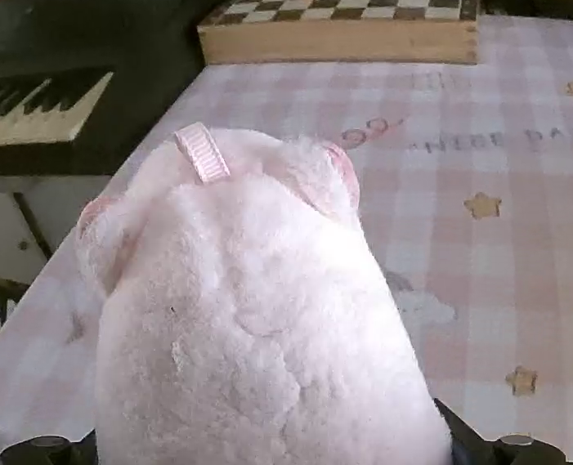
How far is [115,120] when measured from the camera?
55.4 centimetres

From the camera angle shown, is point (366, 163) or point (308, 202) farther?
point (366, 163)

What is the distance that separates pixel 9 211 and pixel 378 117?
3.176 feet

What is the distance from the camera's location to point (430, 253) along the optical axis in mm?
369

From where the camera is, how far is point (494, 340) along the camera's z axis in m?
0.311

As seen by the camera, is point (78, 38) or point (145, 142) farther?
point (78, 38)

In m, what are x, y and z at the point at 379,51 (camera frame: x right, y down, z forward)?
(0.091, -0.178, 0.577)

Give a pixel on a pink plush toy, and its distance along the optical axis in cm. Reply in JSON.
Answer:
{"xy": [257, 338], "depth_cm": 8.4}

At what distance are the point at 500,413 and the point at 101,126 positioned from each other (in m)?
0.436

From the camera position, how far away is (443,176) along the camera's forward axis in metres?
0.428

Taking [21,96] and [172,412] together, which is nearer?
[172,412]

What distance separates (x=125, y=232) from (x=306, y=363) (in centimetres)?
3.4

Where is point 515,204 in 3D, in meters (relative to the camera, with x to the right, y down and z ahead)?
(0.154, -0.020, 0.392)

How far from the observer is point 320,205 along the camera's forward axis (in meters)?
0.094

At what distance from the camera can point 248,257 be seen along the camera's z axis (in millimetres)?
87

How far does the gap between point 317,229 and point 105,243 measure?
33 millimetres

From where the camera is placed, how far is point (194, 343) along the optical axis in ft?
0.272

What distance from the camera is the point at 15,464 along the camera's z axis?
0.081 meters
